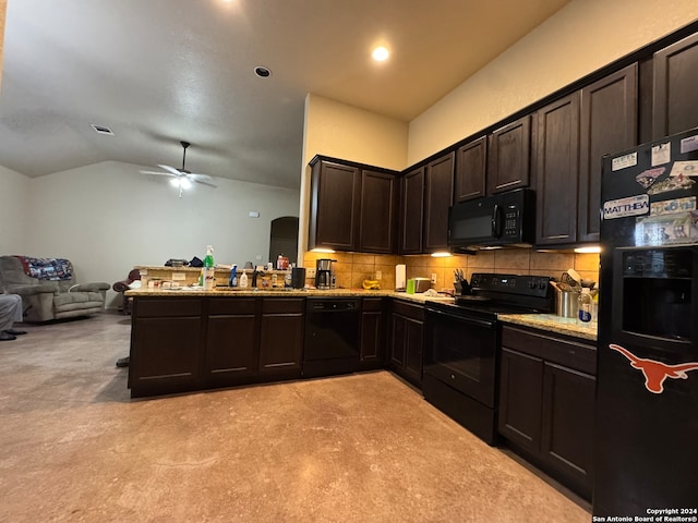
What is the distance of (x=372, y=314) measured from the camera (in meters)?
3.31

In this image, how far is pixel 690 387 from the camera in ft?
3.52

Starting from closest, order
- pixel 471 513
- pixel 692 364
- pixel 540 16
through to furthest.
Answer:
pixel 692 364, pixel 471 513, pixel 540 16

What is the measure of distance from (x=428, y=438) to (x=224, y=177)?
7245 mm

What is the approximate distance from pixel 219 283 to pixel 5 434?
1.84m

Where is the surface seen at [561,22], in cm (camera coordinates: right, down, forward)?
(170, -191, 239)

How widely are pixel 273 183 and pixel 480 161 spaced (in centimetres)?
606

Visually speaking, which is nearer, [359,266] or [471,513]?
[471,513]

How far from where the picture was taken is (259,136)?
4.96m

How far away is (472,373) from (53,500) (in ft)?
7.97

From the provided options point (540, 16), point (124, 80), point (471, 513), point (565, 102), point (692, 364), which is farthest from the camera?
point (124, 80)

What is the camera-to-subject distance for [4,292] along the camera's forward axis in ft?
15.6

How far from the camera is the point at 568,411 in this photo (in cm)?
157

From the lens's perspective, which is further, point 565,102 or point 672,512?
point 565,102

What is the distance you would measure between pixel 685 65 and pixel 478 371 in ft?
6.49

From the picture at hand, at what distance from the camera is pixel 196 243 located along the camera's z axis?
7.18 m

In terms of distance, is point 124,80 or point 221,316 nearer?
point 221,316

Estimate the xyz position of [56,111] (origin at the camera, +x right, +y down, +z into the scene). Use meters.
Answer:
(-4.22, -2.16, 4.31)

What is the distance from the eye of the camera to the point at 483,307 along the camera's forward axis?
2285 mm

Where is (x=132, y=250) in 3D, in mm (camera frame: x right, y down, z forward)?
(-4840, -256, 6688)

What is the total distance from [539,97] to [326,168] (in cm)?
210

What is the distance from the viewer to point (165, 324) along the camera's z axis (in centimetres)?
255

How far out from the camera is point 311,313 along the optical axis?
9.96ft
